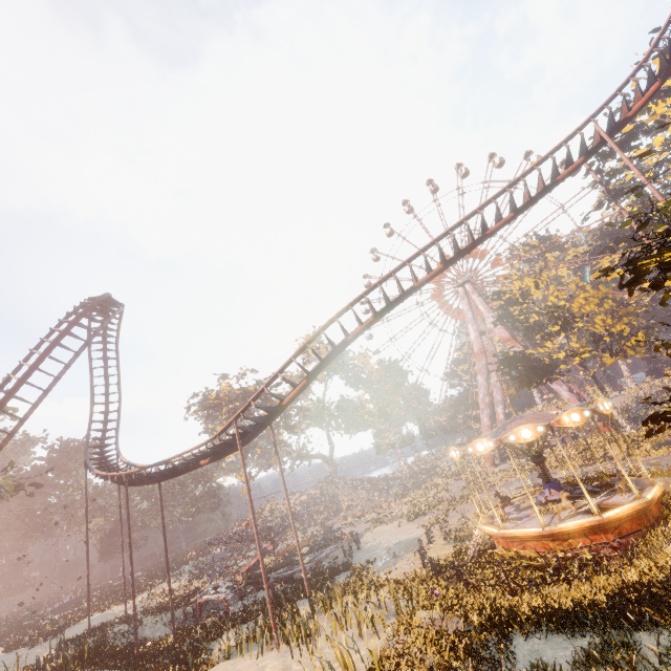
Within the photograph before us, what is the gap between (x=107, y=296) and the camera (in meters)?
24.9

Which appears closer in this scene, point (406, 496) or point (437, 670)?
point (437, 670)

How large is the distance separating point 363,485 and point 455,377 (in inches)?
1088

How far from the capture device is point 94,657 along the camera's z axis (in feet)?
55.5

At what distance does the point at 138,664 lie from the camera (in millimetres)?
16469

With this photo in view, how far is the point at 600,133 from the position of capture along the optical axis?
16281 millimetres

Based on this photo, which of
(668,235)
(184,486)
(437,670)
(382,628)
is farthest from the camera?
(184,486)

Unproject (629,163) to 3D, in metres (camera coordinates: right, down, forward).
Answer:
(13.50, -7.92, 15.40)

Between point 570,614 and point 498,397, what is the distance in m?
50.1

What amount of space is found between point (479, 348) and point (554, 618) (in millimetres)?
45218

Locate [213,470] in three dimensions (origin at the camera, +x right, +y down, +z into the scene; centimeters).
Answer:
(-2785, 3072, 7650)

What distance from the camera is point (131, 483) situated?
22.2 metres

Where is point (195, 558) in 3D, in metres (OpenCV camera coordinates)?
(-18.56, 29.55, 44.50)

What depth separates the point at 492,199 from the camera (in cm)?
1686

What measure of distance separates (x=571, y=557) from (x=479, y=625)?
6.27 meters

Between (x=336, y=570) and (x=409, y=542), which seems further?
(x=409, y=542)

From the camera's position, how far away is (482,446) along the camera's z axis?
49.2 feet

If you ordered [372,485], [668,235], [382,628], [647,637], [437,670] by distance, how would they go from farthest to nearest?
[372,485], [382,628], [437,670], [647,637], [668,235]

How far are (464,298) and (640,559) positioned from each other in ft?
150

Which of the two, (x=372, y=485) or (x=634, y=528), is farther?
(x=372, y=485)

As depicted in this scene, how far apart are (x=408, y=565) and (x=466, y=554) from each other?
3127mm

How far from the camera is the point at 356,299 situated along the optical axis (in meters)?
16.5

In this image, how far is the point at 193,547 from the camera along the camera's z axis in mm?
62781
